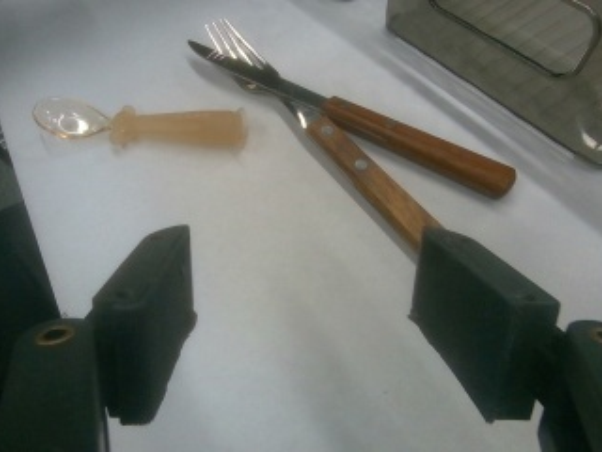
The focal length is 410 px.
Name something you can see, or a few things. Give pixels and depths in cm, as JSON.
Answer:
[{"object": "knife", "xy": [377, 121], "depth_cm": 20.8}, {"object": "small spoon", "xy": [151, 121], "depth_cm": 22.5}, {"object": "fork", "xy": [339, 142], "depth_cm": 20.4}]

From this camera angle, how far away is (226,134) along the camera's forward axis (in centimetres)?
21.5

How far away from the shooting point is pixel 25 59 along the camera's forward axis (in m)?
0.28

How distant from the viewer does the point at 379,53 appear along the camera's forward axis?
25.1 cm

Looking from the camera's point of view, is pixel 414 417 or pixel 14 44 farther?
pixel 14 44

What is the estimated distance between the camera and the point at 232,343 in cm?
17.1

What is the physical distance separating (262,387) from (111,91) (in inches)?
8.21

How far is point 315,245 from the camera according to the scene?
0.627 feet

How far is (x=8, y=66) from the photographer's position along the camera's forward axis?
0.28 meters

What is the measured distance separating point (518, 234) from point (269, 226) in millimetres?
110

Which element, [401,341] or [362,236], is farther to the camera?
[362,236]

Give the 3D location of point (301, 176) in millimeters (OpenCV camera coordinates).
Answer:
(0, -25, 211)

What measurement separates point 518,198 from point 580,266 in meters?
0.04

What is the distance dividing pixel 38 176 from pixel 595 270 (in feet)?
0.92

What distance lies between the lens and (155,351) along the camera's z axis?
7.1cm

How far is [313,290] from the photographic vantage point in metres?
0.18

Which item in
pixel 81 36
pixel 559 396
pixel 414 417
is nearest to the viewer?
pixel 559 396

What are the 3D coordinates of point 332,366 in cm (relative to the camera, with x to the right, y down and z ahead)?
(1.2, 5.6, 16.4)
